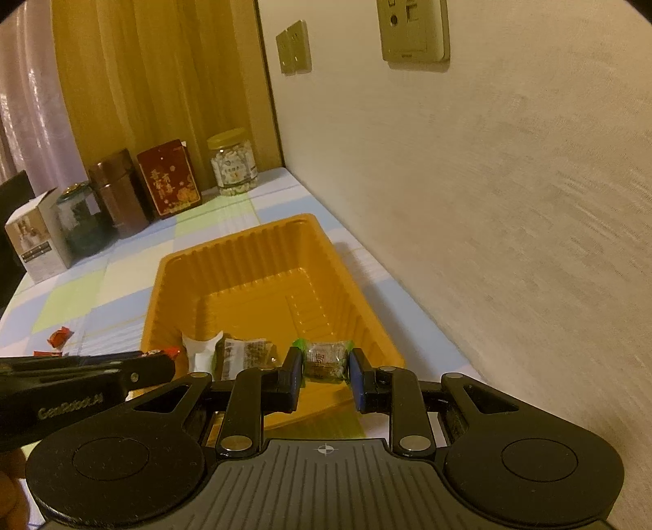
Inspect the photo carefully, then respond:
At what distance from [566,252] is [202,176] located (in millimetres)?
756

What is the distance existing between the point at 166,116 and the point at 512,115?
715mm

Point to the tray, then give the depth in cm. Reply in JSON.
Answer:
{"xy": [245, 241], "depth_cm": 38.2}

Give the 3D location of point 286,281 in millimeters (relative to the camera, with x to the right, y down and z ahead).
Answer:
(-49, -2, 397)

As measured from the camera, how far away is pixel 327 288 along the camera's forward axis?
1.084 feet

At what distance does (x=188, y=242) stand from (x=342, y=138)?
0.335m

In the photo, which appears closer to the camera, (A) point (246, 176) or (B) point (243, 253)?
(B) point (243, 253)

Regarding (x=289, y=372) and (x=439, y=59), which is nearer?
(x=289, y=372)

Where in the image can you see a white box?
(35, 241)

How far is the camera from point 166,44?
468 mm

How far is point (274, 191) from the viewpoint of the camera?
2.090 feet

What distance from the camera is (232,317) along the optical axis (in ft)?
1.171

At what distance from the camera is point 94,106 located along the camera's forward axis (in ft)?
1.564

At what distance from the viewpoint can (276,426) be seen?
183 mm

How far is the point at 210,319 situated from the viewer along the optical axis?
0.358m

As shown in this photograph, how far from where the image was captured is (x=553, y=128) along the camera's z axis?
0.114 metres

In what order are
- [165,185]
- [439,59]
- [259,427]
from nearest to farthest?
[259,427] < [439,59] < [165,185]

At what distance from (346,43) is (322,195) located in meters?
0.303

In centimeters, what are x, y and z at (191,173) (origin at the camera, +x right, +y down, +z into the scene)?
(-29.2, -24.2, 60.2)
